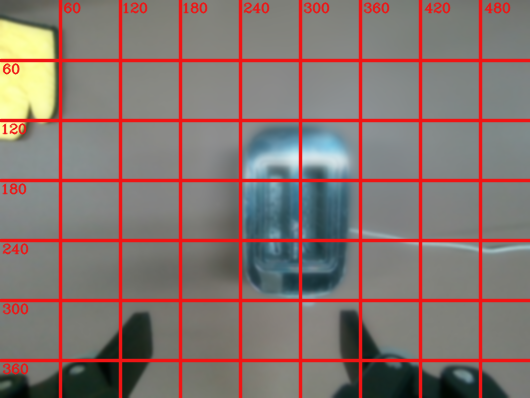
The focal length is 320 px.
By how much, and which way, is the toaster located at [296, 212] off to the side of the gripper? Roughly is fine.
0.06 m right

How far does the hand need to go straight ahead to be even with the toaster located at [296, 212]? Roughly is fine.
0.30 m

